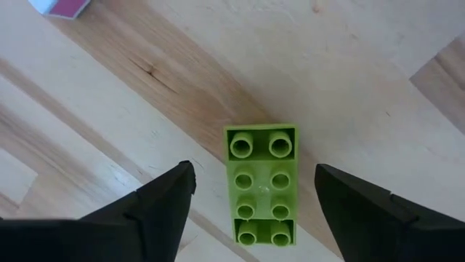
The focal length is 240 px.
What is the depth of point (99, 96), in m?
0.125
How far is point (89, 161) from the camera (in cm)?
14.0
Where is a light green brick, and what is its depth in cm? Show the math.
Location: (261, 185)
Edge pixels: (228, 187), (297, 184)
Size in pixels = √((297 − 228)² + (187 − 184)²) = 69 px
True size ≈ 3.2 cm
Depth = focal length × true size / size in pixels = 240 × 3.2 / 69 = 11.1 cm
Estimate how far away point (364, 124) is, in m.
0.114
